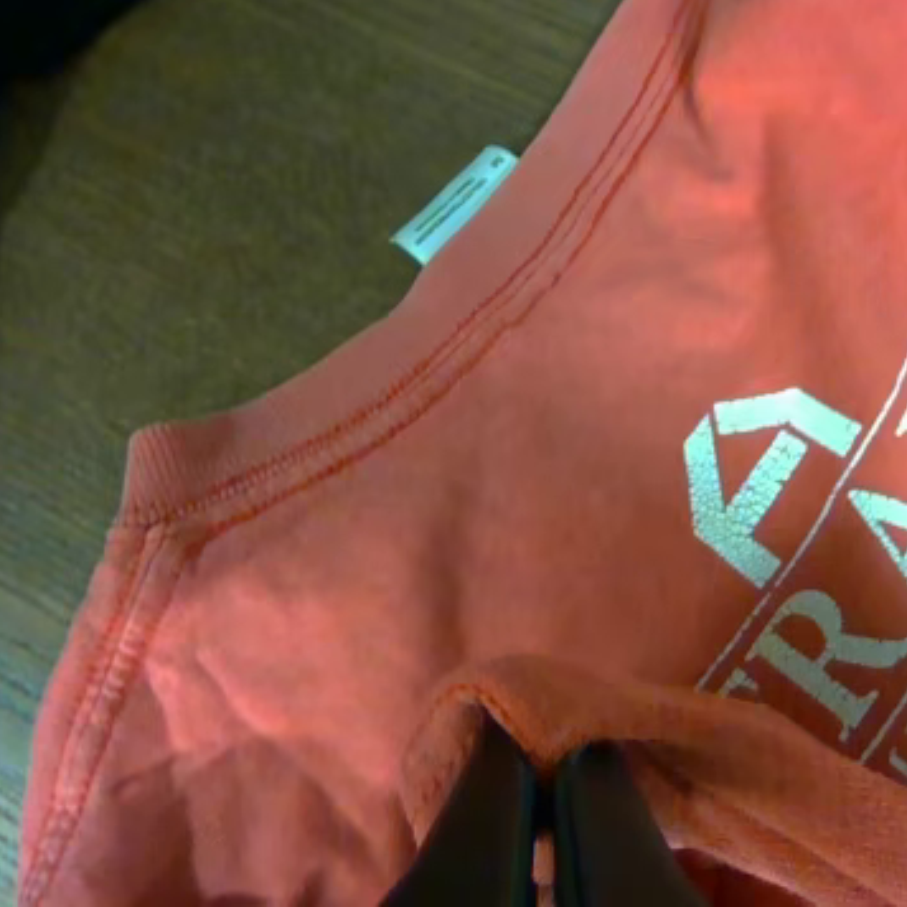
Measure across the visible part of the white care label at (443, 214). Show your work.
Actual span ≈ 3.3 cm
Edges: (407, 251), (506, 152)
Apparent span = √((506 - 407)² + (251 - 152)²) = 140 px
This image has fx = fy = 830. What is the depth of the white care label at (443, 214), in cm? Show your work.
Distance from the camera = focal length × actual span / apparent span = 830 × 3.3 / 140 = 19.6 cm
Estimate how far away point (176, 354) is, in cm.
17.8
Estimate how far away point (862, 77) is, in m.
0.176
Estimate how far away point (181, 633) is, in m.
0.157
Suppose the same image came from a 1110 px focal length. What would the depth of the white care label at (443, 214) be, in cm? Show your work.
Distance from the camera = focal length × actual span / apparent span = 1110 × 3.3 / 140 = 26.2 cm
